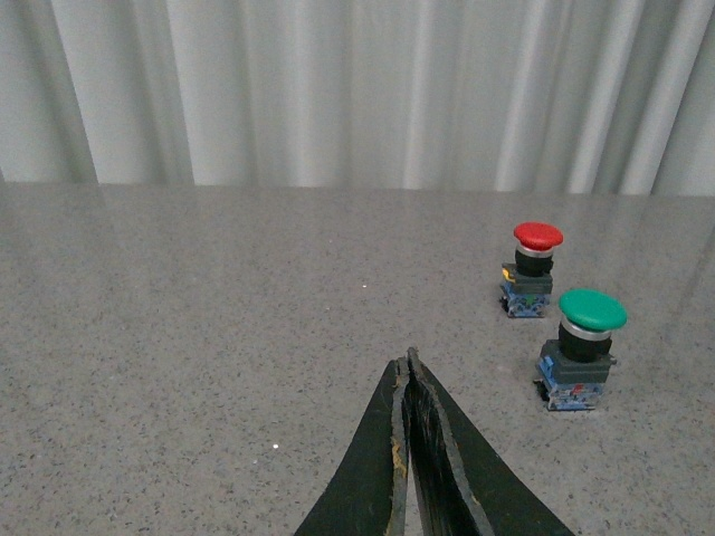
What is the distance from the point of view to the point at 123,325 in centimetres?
37.0

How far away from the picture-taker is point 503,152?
66.3 cm

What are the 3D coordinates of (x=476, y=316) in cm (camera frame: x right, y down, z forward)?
(10.2, 3.6, 38.2)

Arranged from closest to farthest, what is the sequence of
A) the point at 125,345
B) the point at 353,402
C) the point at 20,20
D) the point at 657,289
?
the point at 353,402
the point at 125,345
the point at 657,289
the point at 20,20

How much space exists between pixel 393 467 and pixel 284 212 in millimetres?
545

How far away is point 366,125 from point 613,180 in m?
0.40

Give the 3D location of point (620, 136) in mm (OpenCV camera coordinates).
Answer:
(395, -207, 663)

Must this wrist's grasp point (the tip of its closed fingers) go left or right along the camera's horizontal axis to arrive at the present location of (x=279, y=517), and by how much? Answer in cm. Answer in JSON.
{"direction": "left", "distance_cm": 4.8}

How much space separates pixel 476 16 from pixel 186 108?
1.381ft

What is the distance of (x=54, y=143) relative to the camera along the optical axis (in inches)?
27.29

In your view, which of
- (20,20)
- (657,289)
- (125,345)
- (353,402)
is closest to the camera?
(353,402)

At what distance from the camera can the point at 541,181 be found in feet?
2.28

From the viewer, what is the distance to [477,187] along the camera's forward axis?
27.27 inches

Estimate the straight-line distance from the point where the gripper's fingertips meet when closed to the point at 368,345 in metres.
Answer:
0.25

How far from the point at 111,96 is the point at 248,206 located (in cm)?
26.7

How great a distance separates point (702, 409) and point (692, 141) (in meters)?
0.52

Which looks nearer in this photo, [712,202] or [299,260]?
[299,260]

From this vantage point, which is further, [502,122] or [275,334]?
[502,122]

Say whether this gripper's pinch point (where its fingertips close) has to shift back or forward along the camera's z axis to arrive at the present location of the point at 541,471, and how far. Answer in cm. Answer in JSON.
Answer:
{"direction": "forward", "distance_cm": 14.8}

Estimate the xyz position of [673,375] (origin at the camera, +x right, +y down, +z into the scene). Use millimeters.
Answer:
(228, 73, 318)

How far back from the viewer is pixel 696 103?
2.039 ft

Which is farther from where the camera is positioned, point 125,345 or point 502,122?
point 502,122

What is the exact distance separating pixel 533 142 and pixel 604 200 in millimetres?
132

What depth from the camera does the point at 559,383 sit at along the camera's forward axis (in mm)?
277

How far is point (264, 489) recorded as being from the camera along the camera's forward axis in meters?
0.24

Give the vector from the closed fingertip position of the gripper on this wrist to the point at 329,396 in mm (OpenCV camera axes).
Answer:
(-28, 61, 197)

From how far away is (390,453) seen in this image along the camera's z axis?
0.07 metres
